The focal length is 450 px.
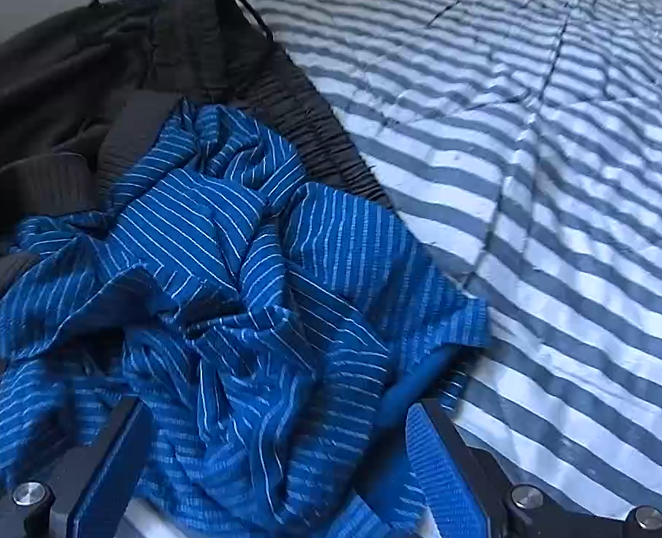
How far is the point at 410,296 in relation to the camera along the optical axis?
17.7 centimetres

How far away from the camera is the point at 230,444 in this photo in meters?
0.136

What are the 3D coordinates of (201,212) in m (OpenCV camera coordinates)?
(-0.051, -0.023, 0.176)

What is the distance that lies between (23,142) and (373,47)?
0.231 metres

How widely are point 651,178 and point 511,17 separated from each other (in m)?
0.182

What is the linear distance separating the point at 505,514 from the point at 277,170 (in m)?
0.171

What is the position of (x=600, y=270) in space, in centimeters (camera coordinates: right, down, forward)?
(13.2, -0.1, 19.2)

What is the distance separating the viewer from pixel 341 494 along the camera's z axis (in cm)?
13.9

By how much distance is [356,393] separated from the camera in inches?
5.90

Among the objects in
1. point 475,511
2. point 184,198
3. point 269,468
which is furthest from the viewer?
point 184,198

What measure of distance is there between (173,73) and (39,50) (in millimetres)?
100

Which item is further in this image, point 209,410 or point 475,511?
point 209,410

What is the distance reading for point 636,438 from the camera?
0.152 meters

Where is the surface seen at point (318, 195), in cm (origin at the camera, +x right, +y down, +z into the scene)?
(-0.5, -3.2, 19.7)

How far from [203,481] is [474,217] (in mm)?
159

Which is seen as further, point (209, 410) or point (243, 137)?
point (243, 137)

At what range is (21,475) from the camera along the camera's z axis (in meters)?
0.119

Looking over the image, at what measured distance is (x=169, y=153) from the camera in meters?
0.201

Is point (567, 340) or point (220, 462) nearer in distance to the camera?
point (220, 462)

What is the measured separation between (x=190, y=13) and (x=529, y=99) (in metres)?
0.229

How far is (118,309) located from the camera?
0.484ft

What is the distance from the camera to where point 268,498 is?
0.131 metres

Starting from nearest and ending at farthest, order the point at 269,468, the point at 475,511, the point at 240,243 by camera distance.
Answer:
1. the point at 475,511
2. the point at 269,468
3. the point at 240,243
